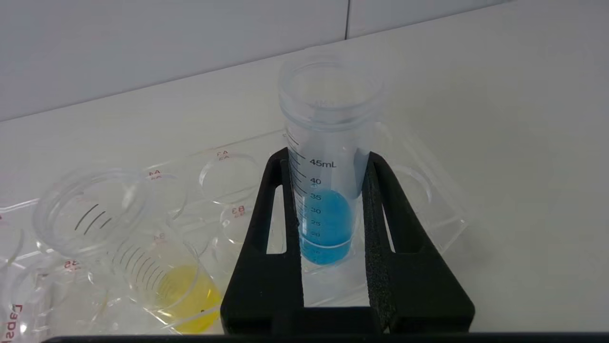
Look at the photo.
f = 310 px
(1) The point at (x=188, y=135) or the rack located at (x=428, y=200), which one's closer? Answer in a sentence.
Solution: Checking the rack located at (x=428, y=200) against the point at (x=188, y=135), the one with less depth is the rack located at (x=428, y=200).
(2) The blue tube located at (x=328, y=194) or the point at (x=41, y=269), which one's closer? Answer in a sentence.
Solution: Checking the point at (x=41, y=269) against the blue tube located at (x=328, y=194), the one with less depth is the blue tube located at (x=328, y=194).
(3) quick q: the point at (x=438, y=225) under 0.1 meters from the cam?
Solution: No
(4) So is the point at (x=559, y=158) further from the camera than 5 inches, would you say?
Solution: Yes
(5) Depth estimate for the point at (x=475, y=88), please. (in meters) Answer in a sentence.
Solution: The point at (x=475, y=88) lies at roughly 0.295 meters from the camera.
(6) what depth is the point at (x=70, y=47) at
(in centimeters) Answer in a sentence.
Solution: The distance between the lens and the point at (x=70, y=47) is 25.9 centimeters.
